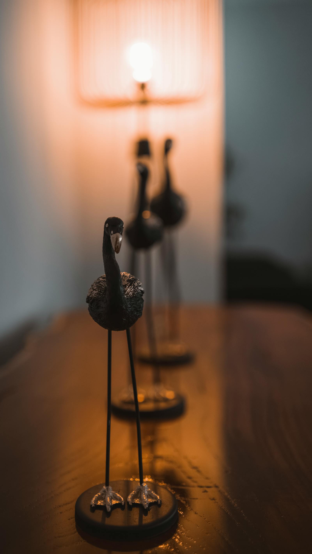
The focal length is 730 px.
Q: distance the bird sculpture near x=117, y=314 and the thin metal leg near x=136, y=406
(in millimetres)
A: approx. 110 mm
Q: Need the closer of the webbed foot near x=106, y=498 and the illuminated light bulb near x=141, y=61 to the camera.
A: the webbed foot
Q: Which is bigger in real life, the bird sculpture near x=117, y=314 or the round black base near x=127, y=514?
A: the bird sculpture
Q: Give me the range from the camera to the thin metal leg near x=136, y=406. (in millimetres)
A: approx. 783 mm
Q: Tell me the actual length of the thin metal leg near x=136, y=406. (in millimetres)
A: approx. 164 mm
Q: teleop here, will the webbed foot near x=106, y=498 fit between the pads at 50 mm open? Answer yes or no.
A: yes
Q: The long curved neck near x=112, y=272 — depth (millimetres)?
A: approx. 734 mm
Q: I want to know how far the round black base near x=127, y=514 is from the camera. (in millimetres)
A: approx. 741 mm
